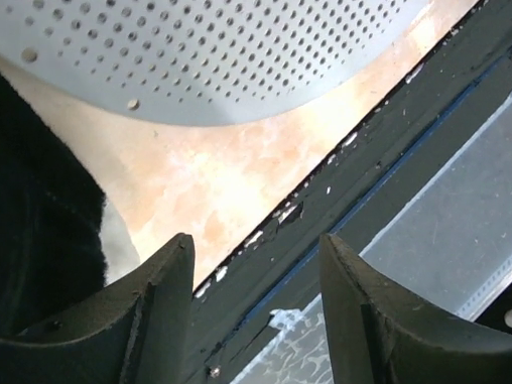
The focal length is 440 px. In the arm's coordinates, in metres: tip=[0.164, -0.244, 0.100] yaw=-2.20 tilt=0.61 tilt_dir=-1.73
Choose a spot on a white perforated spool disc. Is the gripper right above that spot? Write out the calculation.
White perforated spool disc: at (197, 32)
Where the gripper would land: (157, 130)
Error right in the picture ≈ -0.008 m, after correcting for the viewing angle (in raw pixels, the point is right of the landing spot)
Error up in the picture ≈ 0.065 m
Picture right, in the arm's axes = (cos(yaw), sin(yaw)) = (cos(-2.20), sin(-2.20)) = (-0.589, -0.808)
Picture up, in the arm's axes = (-sin(yaw), cos(yaw)) = (0.808, -0.589)
Move = error right × picture right + error up × picture up = -0.008 × (-0.589, -0.808) + 0.065 × (0.808, -0.589) = (0.057, -0.032) m
Target = tip + move = (0.164, -0.244) + (0.057, -0.032) = (0.221, -0.276) m
Distance to move = √(0.057² + (-0.032)²) = 0.065 m
Lined up (within 0.02 m)? 0.065 ≥ 0.02, so no
